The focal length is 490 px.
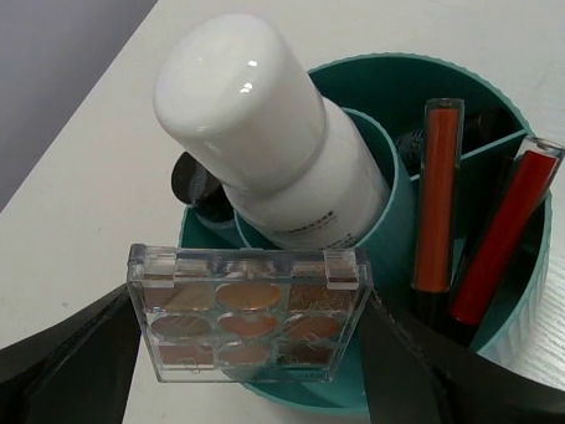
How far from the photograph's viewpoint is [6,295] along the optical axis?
0.412 meters

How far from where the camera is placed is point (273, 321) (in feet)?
0.439

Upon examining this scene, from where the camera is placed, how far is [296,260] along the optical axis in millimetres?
125

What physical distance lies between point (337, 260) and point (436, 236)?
0.188 ft

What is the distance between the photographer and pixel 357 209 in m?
0.146

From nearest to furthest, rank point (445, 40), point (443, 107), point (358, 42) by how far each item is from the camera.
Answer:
point (443, 107), point (445, 40), point (358, 42)

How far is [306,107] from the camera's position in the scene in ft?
0.389

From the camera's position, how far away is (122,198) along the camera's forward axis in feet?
1.298

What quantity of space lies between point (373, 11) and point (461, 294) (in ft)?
0.831

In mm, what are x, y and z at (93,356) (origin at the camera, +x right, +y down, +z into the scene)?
(-44, 34, 110)

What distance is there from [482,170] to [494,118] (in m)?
0.020

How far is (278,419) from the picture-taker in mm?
261

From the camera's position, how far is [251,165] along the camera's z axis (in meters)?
0.120

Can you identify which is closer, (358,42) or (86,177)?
(358,42)

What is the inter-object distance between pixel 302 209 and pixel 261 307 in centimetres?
2.9

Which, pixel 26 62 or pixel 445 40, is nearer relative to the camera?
pixel 445 40

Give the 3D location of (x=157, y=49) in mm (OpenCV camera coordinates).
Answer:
(-117, -151, 460)

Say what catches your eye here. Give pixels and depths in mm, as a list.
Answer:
- tub [498,343]: 149 mm
- bottle [271,138]: 115 mm
- palette [246,306]: 129 mm
